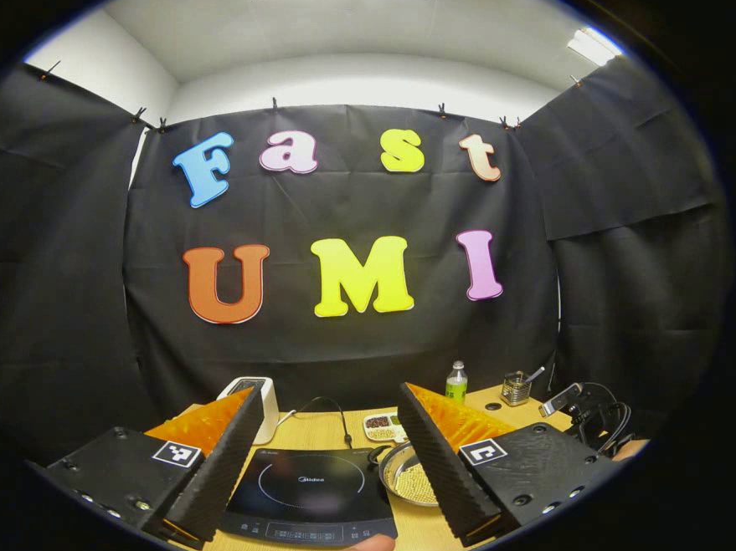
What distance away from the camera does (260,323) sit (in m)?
0.84

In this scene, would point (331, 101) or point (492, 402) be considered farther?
point (331, 101)

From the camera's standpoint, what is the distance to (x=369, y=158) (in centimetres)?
99.8

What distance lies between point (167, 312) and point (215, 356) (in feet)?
0.83

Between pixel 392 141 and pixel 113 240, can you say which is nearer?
pixel 113 240

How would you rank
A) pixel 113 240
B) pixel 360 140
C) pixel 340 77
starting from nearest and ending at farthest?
1. pixel 113 240
2. pixel 360 140
3. pixel 340 77

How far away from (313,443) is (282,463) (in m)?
0.16

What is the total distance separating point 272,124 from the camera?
37.53 inches

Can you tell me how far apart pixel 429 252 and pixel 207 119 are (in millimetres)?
1240

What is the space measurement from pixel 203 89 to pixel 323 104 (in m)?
1.04

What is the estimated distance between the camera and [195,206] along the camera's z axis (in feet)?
2.76

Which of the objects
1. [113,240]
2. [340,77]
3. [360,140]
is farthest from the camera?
[340,77]

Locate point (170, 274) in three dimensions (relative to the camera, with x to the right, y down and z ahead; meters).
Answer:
(-0.707, -0.001, 0.774)

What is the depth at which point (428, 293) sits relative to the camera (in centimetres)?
96.5

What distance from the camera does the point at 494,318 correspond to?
3.162ft

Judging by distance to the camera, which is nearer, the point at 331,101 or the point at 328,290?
the point at 328,290

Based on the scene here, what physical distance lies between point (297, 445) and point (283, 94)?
1.78 metres

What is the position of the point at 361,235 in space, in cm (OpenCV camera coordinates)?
(-2.3, -16.6, 96.5)

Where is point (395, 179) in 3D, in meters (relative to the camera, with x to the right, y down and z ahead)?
(0.118, -0.433, 1.001)

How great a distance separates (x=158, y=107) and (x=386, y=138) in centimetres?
162.4

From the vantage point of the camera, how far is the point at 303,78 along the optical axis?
3.836 feet

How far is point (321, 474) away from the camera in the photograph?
0.38m

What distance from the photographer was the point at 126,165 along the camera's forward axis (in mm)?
699
